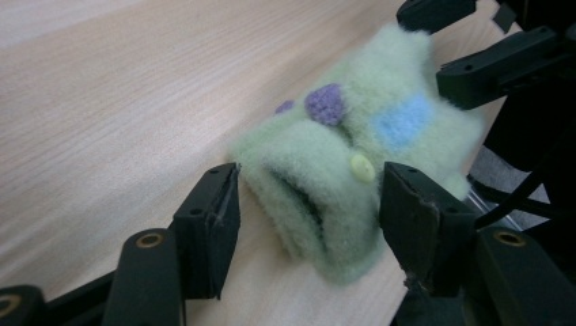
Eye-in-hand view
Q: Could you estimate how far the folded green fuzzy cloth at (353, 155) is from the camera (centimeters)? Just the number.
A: 11.3
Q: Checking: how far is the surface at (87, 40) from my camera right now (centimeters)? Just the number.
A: 12.5
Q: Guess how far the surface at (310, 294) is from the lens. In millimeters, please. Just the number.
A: 125
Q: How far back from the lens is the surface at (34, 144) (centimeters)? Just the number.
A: 10.4
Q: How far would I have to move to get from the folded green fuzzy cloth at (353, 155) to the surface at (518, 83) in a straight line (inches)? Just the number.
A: 3.0
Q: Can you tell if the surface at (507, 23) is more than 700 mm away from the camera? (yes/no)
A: no
